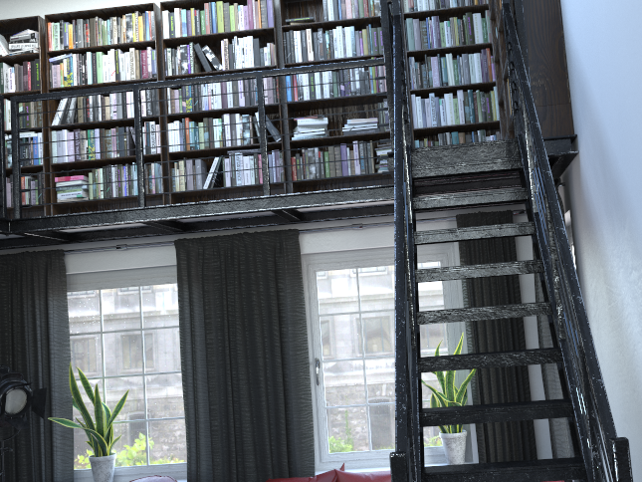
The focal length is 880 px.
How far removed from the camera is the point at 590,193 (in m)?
4.05

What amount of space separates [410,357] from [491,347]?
10.4ft

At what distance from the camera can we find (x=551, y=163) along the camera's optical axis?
16.1ft

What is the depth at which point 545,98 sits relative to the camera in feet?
14.5

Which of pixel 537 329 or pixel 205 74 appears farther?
pixel 205 74

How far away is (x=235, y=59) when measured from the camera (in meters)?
6.51

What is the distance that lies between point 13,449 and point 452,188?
3781mm

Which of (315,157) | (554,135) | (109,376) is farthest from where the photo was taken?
(109,376)

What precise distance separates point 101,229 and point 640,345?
455 centimetres

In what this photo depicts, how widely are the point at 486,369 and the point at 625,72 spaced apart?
353 centimetres

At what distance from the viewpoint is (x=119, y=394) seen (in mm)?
6881

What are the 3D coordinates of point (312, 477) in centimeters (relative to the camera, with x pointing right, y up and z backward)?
(-6, -158, -599)

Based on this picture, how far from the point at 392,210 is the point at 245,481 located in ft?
7.25

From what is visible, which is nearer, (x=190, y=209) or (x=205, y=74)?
(x=190, y=209)

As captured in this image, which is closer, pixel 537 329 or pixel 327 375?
pixel 537 329

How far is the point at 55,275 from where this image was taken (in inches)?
266

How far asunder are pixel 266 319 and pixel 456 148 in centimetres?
261

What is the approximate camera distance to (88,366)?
6937 millimetres

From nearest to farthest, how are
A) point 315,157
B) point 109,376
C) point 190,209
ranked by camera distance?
point 190,209 < point 315,157 < point 109,376

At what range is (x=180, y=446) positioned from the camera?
267 inches

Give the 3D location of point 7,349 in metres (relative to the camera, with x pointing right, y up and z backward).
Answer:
(-2.35, -0.81, -6.81)

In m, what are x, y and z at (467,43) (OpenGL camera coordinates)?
(1.05, 1.42, -6.26)

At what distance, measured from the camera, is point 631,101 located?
2.98 metres
